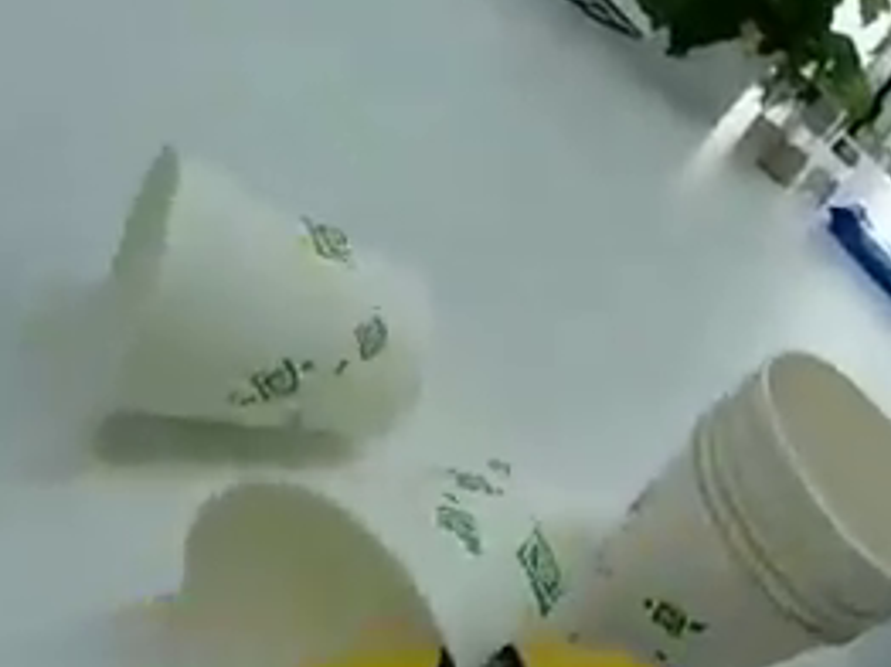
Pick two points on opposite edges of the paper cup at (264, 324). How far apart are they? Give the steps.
Physical size: about 5.5 cm
Endpoints: (253, 427), (278, 210)
Size in pixels = sqrt((278 - 253)^2 + (427 - 210)^2) = 218 px
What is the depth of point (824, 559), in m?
0.129
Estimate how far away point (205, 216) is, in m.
0.156
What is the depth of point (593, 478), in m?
0.272
